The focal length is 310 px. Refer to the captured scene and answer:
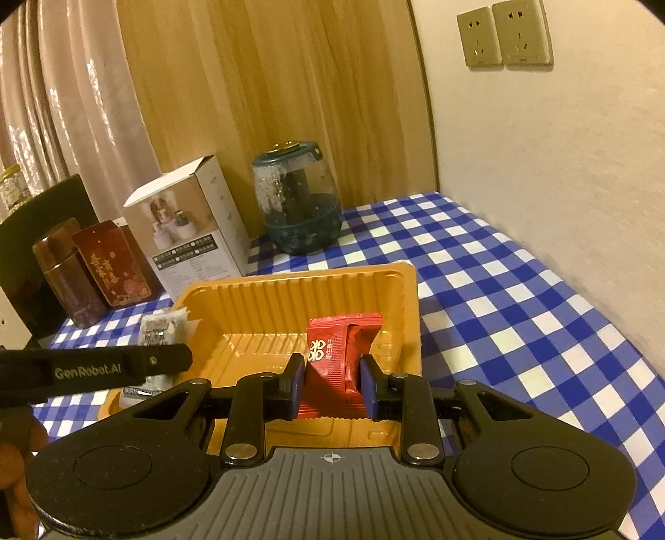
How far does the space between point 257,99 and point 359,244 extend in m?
0.30

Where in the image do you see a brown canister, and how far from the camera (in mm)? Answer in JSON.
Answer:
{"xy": [69, 274], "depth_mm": 417}

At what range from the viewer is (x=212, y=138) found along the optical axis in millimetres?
466

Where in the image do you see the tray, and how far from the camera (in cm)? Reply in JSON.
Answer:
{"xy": [299, 287], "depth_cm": 32.5}

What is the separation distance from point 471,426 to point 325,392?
7.9 centimetres

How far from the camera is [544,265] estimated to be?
1.140 feet

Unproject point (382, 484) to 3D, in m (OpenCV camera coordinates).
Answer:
(0.009, 0.036, 0.049)

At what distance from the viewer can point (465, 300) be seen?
330mm

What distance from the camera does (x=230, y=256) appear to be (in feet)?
1.46

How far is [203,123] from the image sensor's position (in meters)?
0.45

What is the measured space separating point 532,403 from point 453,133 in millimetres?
455

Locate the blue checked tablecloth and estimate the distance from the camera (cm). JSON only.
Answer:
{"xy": [499, 283], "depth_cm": 33.8}

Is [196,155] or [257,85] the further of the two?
[196,155]

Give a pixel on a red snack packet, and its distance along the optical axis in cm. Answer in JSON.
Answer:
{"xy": [335, 353], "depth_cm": 14.5}

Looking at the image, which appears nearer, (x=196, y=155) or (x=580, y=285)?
(x=580, y=285)

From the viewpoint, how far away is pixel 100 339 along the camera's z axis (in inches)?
16.75

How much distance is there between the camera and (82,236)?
1.307 feet

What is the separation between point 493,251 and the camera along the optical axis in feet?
1.27

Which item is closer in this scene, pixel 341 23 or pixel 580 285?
pixel 580 285

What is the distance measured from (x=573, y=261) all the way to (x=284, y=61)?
1.716 ft

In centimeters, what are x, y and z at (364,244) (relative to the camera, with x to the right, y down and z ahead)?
(4.9, -6.6, 47.9)
